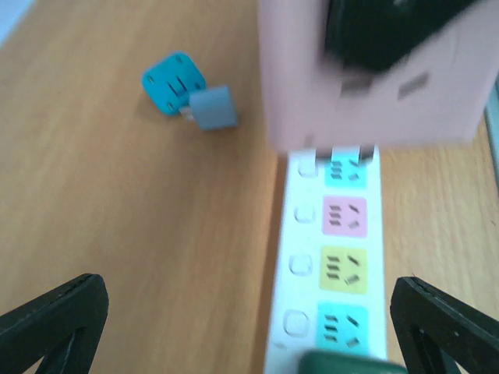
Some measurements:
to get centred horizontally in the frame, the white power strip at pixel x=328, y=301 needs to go left.
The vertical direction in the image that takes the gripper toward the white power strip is down.
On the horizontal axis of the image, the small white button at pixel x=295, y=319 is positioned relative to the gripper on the right.
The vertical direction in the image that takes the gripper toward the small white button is down.
